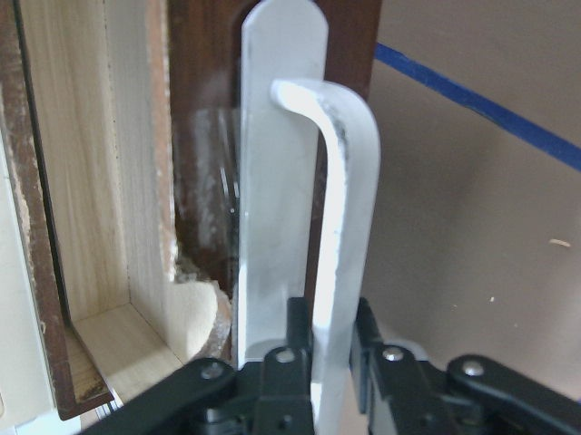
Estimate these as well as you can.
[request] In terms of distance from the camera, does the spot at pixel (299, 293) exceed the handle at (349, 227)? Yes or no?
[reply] yes
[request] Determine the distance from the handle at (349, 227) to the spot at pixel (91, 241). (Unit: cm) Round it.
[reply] 27
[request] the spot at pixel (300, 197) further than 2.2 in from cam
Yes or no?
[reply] yes
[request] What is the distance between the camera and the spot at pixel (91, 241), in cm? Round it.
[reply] 32
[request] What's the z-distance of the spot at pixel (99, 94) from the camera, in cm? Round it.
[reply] 28
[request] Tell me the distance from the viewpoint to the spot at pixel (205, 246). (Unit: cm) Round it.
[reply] 12
